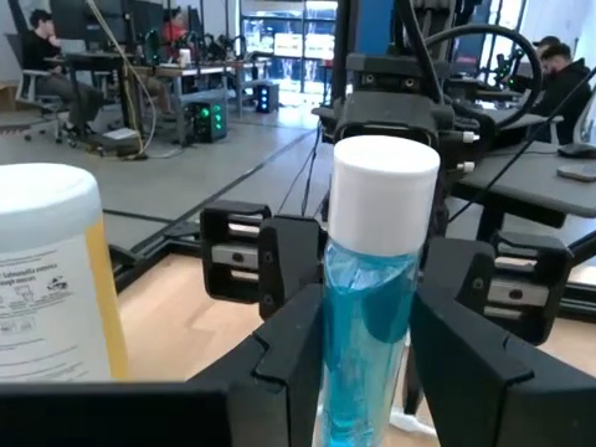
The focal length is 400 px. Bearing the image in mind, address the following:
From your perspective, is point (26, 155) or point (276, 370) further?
point (26, 155)

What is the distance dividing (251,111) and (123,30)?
2199mm

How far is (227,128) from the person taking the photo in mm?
5110

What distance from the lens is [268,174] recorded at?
3.801m

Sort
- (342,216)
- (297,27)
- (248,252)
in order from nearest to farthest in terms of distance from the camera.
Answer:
(342,216)
(248,252)
(297,27)

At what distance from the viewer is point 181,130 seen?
4517 millimetres

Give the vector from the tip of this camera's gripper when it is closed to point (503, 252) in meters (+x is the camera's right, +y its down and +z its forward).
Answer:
(0.082, -0.006, 0.080)

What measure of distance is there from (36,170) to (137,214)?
110.35 inches

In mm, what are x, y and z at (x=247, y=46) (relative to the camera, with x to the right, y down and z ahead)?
(-660, -2357, 5427)

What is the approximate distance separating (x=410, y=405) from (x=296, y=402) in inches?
3.06

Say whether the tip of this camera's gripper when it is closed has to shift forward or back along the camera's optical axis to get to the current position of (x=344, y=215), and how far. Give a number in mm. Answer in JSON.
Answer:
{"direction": "back", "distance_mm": 23}

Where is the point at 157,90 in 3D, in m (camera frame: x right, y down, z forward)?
(-1.528, -1.456, 4.509)

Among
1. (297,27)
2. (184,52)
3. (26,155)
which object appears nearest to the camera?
(26,155)

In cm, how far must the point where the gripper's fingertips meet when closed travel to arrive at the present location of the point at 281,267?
7.8

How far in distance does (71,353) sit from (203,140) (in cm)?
470.0

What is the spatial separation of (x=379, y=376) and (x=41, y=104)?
550.3 cm

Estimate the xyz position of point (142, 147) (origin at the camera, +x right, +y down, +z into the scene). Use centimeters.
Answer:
(-162.1, -79.9, 433.5)

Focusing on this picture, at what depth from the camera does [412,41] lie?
223 mm

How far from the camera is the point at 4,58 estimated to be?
5.035m

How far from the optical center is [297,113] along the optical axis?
5.845 metres

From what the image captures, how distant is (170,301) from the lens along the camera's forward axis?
529 mm

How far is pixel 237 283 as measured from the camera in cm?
23.4

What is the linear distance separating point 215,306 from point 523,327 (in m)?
0.397

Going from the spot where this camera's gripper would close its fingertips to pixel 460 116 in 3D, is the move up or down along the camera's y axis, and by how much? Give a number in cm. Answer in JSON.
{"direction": "up", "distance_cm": 8.5}

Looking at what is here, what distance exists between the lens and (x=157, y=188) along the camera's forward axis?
11.325ft

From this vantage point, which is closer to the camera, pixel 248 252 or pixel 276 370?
pixel 276 370

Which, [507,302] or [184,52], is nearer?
[507,302]
